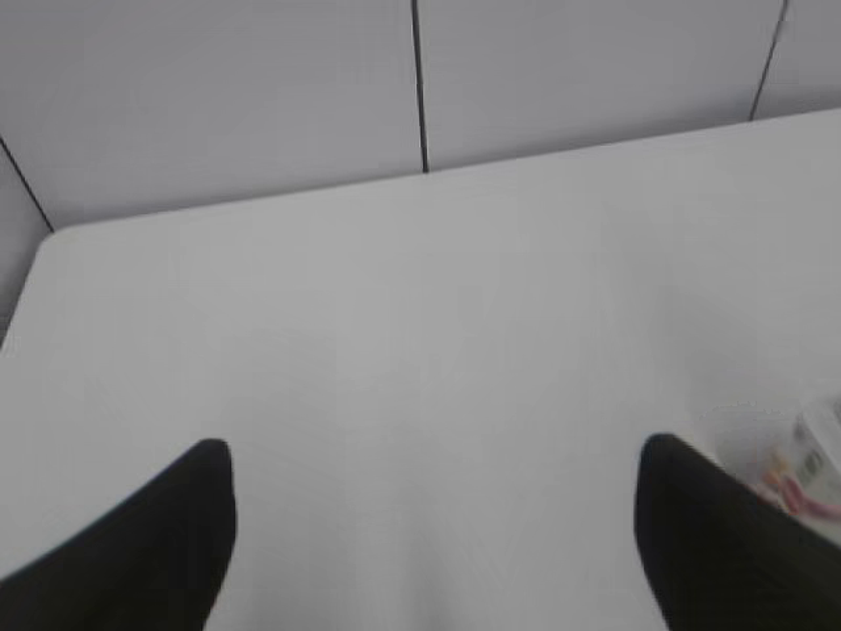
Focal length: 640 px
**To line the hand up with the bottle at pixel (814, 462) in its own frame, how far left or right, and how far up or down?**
203mm right, 129mm down

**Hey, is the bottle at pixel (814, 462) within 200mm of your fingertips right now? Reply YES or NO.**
NO

